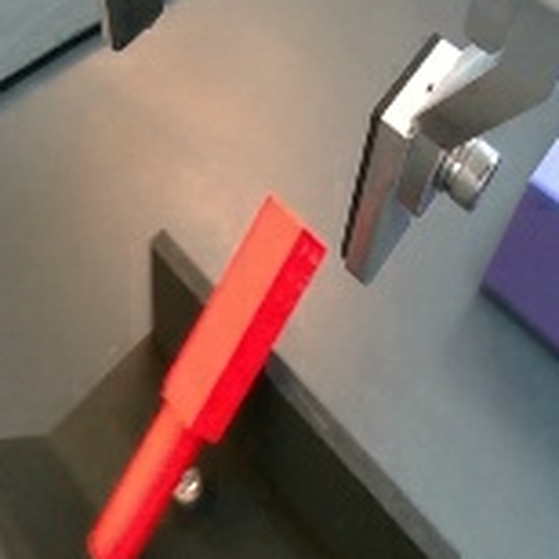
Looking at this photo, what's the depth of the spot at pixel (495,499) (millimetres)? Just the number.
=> 226
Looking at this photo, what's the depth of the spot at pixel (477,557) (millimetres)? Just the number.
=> 214
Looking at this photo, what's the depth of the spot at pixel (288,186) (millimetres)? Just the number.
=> 287
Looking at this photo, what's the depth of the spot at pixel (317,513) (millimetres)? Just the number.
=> 191
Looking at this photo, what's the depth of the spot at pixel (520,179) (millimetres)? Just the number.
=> 317
